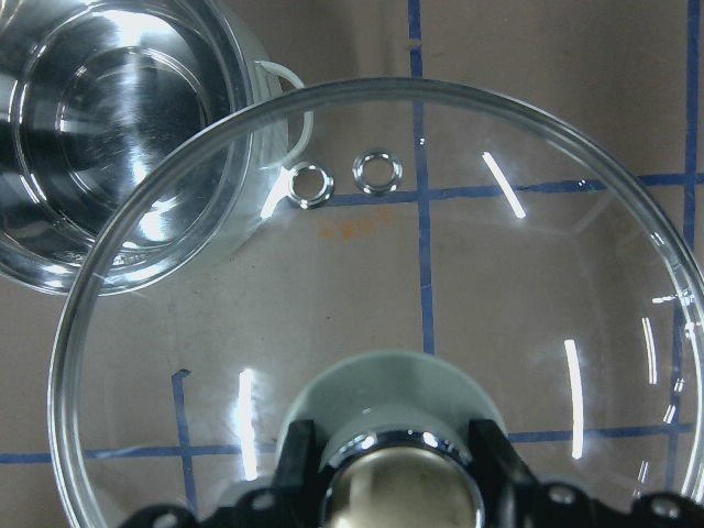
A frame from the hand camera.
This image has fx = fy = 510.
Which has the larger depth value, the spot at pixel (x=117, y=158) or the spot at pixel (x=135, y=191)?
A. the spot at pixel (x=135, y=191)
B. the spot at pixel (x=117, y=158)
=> B
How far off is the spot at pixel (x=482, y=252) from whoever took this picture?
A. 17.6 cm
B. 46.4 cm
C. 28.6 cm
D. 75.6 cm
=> B
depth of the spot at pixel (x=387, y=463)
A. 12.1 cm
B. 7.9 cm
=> A
